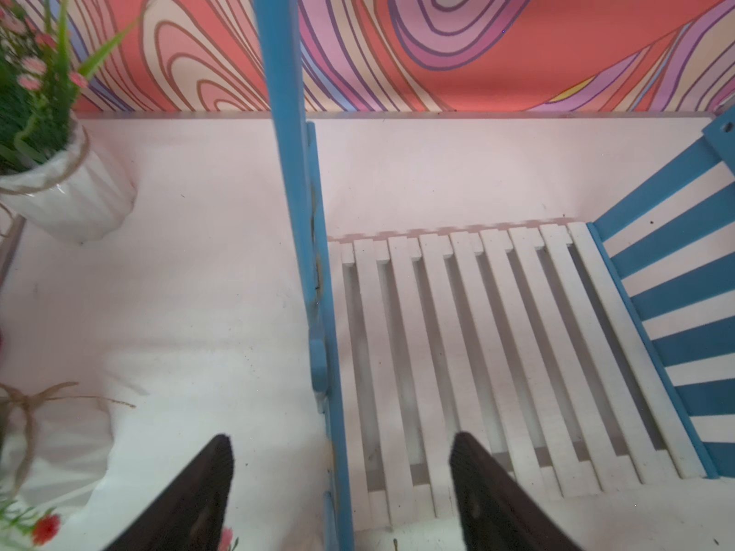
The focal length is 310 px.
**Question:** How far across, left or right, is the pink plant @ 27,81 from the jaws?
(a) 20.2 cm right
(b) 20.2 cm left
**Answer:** b

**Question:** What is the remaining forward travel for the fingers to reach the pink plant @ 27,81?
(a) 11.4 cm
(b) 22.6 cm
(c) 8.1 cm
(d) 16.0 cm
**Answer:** d

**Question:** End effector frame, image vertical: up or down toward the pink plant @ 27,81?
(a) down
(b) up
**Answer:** b

